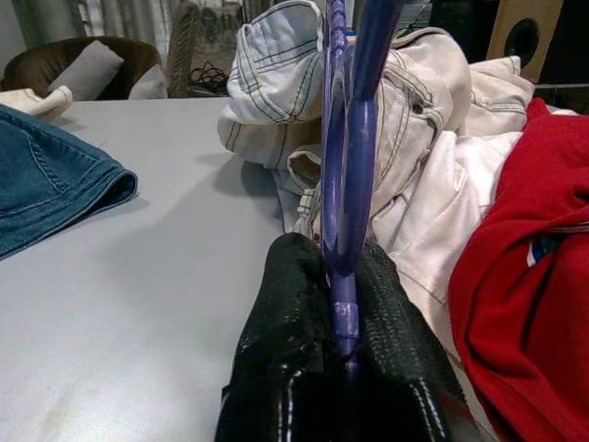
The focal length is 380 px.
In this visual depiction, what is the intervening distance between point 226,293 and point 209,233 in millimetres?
75

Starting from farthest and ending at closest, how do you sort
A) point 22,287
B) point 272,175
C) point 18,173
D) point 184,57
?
point 184,57 → point 272,175 → point 18,173 → point 22,287

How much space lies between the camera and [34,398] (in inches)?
6.86

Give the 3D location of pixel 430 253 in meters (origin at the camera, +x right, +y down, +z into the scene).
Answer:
(0.077, 0.018, 0.212)

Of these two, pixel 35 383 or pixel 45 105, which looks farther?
pixel 45 105

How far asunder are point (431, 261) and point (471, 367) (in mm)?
65

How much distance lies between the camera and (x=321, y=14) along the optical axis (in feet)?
0.757

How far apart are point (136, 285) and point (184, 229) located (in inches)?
2.77

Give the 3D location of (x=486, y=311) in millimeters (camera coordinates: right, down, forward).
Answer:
(87, 41, 169)

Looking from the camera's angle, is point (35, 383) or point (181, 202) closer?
point (35, 383)

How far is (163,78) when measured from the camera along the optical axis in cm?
125.8

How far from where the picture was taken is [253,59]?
26.2 centimetres

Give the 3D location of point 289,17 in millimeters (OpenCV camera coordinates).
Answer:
(-3, -132, 242)

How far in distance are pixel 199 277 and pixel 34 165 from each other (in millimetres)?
196

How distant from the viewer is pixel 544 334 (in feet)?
0.527

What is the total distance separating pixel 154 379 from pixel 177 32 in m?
1.260

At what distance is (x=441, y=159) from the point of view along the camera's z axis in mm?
244

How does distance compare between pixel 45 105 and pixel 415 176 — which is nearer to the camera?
pixel 415 176

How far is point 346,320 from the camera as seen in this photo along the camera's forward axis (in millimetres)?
66

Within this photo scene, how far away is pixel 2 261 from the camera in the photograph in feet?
0.873

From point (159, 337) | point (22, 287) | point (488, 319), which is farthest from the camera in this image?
point (22, 287)

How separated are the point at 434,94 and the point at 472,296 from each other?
0.154 m

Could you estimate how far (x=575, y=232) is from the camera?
7.37 inches
